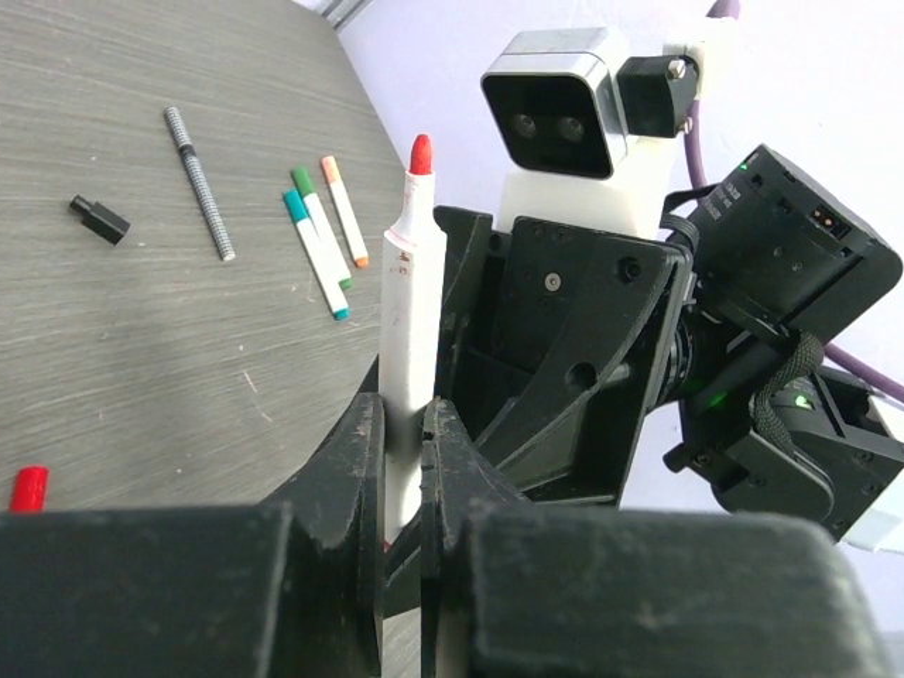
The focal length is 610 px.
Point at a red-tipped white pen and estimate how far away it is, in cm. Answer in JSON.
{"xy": [413, 240], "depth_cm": 11.9}
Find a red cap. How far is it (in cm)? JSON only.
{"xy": [34, 473], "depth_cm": 27.3}
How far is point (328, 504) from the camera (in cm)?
8.3
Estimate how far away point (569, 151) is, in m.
0.192
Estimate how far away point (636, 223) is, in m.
0.190
